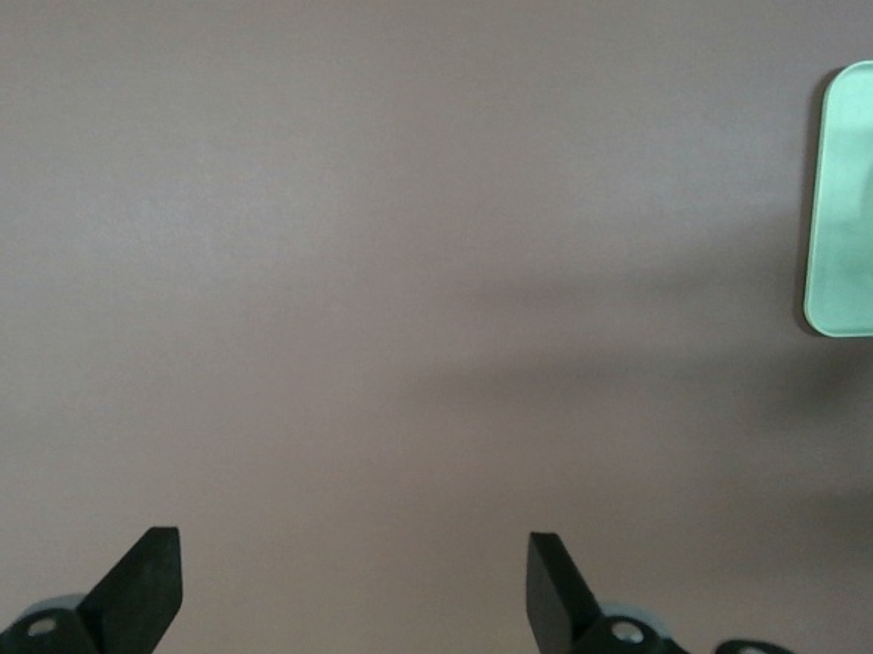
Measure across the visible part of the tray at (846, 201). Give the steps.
True span ~ 25.9 cm
Edge pixels: (837, 75), (837, 337)
Span in the image = 337 - 75 = 262 px
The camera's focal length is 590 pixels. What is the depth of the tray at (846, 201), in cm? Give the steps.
Depth = focal length * true span / span in the image = 590 * 25.9 / 262 = 58.3 cm
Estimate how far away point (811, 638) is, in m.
0.66
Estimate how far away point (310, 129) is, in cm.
56.8
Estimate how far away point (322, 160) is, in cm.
57.2
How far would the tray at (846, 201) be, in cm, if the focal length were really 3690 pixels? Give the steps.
Depth = focal length * true span / span in the image = 3690 * 25.9 / 262 = 364.8 cm
